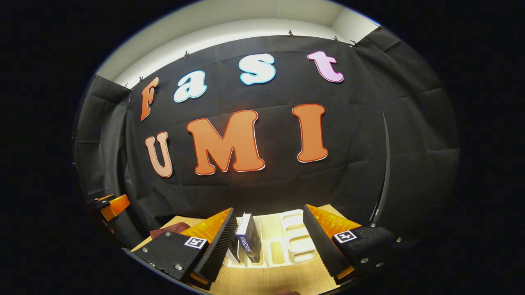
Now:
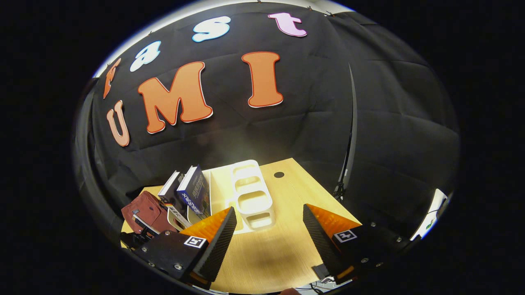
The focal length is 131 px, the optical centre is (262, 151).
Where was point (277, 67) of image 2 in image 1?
[323, 121]
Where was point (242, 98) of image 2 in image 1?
[292, 153]
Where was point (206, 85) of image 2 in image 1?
[260, 137]
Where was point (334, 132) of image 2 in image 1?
[369, 178]
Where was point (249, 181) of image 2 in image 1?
[297, 227]
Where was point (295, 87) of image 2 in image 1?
[338, 140]
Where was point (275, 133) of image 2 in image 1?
[319, 183]
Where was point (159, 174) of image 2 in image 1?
[199, 210]
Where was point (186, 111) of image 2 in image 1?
[239, 161]
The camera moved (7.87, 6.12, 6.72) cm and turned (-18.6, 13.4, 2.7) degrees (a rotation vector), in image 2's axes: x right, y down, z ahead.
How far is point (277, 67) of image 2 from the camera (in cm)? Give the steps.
Match in image 1: (323, 121)
Lens distortion: too large to triangulate
Depth ~ 44.3 cm
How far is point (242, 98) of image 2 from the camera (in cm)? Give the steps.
Match in image 1: (292, 153)
Lens distortion: too large to triangulate
Depth ~ 48.8 cm
